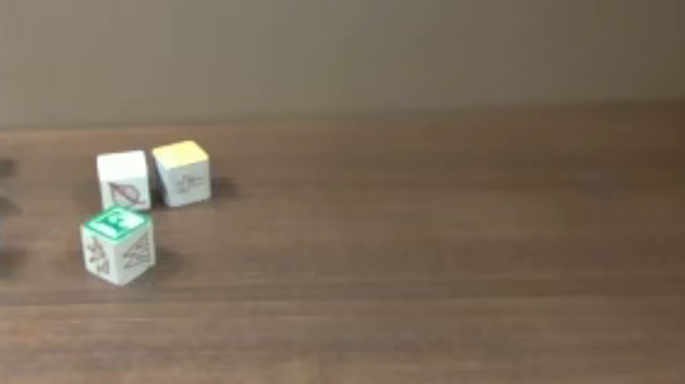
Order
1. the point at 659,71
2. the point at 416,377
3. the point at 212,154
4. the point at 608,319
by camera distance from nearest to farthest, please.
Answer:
the point at 416,377 → the point at 608,319 → the point at 212,154 → the point at 659,71

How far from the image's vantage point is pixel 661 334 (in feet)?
1.371

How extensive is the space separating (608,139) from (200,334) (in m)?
0.362

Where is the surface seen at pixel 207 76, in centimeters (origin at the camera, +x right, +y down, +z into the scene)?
(-10.7, -9.1, 61.0)

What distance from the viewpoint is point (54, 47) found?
0.576 meters

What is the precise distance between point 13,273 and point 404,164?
0.899 feet

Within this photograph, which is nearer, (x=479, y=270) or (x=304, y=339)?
(x=304, y=339)

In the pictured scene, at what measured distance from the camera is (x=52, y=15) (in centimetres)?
56.4

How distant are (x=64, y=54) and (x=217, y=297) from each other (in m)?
0.269

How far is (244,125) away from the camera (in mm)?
616

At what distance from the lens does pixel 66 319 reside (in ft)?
1.310

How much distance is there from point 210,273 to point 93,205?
11.2 centimetres

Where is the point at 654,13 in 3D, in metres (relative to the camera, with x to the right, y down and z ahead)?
(0.243, -0.142, 0.650)

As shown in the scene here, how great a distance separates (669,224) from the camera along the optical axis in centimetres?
51.1

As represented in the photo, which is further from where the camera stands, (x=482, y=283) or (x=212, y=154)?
(x=212, y=154)

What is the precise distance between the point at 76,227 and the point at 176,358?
141 mm

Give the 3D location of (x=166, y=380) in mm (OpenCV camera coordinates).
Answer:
(-83, 88, 367)

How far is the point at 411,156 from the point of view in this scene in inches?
22.78

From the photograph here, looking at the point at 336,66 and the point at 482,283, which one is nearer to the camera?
the point at 482,283

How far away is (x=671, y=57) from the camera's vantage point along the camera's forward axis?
2.202ft

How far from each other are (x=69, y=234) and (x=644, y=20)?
0.472 m

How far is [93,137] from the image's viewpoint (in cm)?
59.0

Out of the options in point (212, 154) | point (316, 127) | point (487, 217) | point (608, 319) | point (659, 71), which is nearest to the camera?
point (608, 319)
